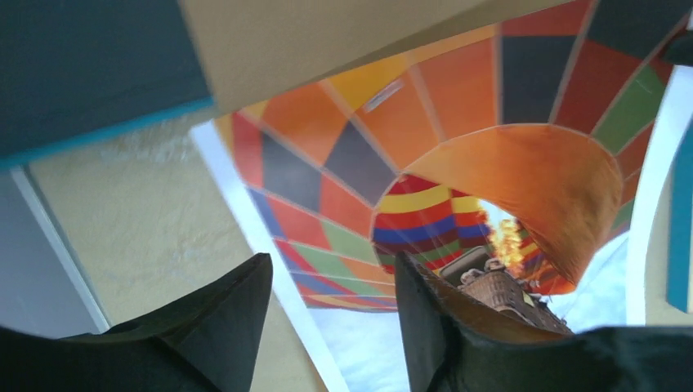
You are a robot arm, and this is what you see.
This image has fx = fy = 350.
Operator: How far apart are the surface at <385, 24> and the surface at <287, 163> in real space, point to point? Roughly is fine.
Robot: About 11 centimetres.
Operator: Is it more than 7 centimetres from the camera to the surface at <236, 370>? (Y/N)
Robot: Y.
Operator: How far from the camera would you say the surface at <648, 315> is? Roughly is fine.
Robot: About 33 centimetres.
Operator: How far off is the surface at <236, 370> from the surface at <229, 315>? Roughly is fine.
Robot: About 2 centimetres.
Operator: For this image, determine the depth of the surface at <583, 30>. Roughly is fine.
Robot: About 22 centimetres.
Operator: What is the direct line distance between the surface at <648, 315> and the surface at <583, 30>? Roughly is fine.
Robot: About 28 centimetres.
Operator: The surface at <229, 315> further away than the surface at <385, 24>? (Y/N)
Robot: N.
Operator: Compute the depth of the surface at <287, 163> in camera coordinates. Roughly is fine.
Robot: About 24 centimetres.
